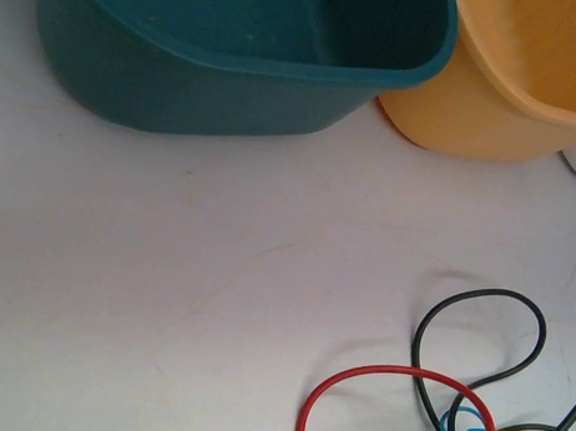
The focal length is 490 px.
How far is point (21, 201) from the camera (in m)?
0.17
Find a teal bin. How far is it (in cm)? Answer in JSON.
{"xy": [188, 56], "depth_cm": 13.1}
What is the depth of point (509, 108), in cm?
21.1
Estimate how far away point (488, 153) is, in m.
0.27
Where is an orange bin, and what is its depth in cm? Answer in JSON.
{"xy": [554, 90], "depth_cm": 30.7}
